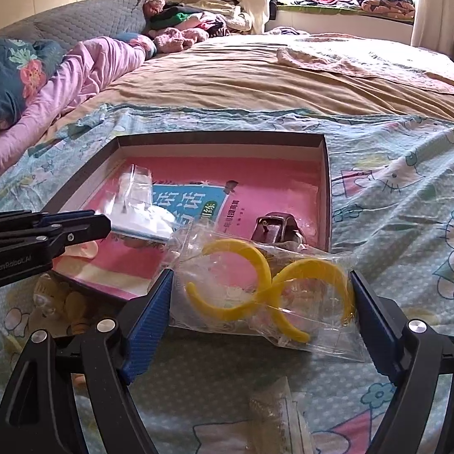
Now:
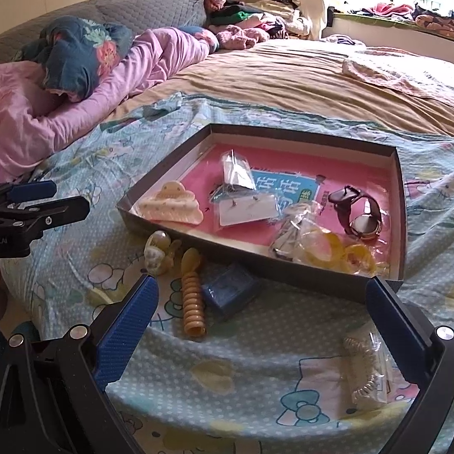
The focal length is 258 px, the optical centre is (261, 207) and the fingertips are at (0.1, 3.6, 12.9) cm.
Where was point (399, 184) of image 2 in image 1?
[327, 179]
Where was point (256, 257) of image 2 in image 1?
[137, 298]
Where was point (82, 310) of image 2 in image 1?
[3, 358]
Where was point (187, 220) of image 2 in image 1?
[82, 253]
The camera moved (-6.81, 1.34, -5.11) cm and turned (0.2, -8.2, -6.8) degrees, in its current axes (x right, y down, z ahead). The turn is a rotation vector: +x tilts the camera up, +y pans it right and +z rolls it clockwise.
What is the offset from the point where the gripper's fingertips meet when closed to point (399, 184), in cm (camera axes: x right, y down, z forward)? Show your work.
In image 1: (327, 179)
Lens distortion: too large to triangulate
Estimated depth ~ 26.9 cm
Right of the camera ~ 16.2 cm
Down from the camera ~ -2.6 cm
From the fingertips = (right, down, depth) - fingertips = (16.2, -2.6, 26.9) - (0.1, 3.6, 12.9) = (16.1, -6.2, 14.0) cm
Is that point where the fingertips would close? no
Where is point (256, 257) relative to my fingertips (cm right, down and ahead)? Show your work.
In image 1: (137, 298)
Lens distortion: too large to triangulate
Estimated depth ~ 20.5 cm
Right of the camera = (x - centre x) * depth / focal length = (256 - 261) * 20.5 / 258 = -0.4 cm
Down from the camera = (y - centre y) * depth / focal length = (257 - 207) * 20.5 / 258 = 4.0 cm
From the fingertips = (right, down, depth) - fingertips = (-0.4, 4.0, 20.5) - (0.1, 3.6, 12.9) = (-0.5, 0.4, 7.6) cm
Is that point where the fingertips would close? no
